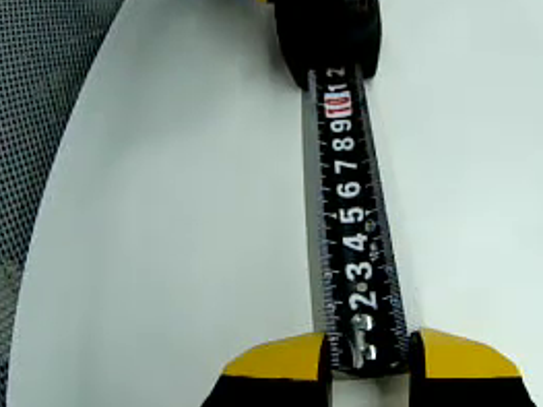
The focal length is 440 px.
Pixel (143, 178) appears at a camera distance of 182 millimetres.
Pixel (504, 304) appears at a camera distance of 125 millimetres.
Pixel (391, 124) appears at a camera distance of 169 millimetres.
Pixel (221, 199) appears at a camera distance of 168 millimetres.
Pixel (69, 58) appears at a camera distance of 277 millimetres.
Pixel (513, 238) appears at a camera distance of 134 millimetres.
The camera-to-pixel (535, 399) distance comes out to 107 millimetres.
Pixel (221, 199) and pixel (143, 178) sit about 39 millimetres from each other.
